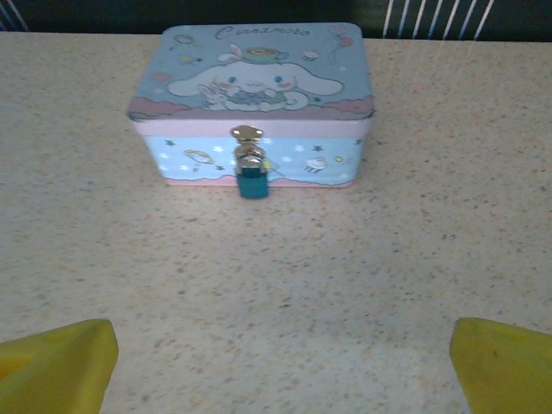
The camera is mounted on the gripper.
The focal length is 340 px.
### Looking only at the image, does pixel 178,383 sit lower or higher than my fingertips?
In the image, pixel 178,383 appears lower than the fingertips.

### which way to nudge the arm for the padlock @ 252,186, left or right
Going by the photo, left.

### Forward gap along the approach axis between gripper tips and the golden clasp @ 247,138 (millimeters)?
168 mm.

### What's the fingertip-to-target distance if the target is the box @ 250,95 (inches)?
It's 7.5 in.

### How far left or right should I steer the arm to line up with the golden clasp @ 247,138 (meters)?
I'd say 0.023 m left.

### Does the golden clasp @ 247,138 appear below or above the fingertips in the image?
The golden clasp @ 247,138 appears above the fingertips in the image.

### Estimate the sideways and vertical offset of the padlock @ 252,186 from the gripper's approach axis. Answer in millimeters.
Go 22 mm left and 30 mm down.

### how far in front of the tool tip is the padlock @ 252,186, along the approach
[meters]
About 0.182 m.

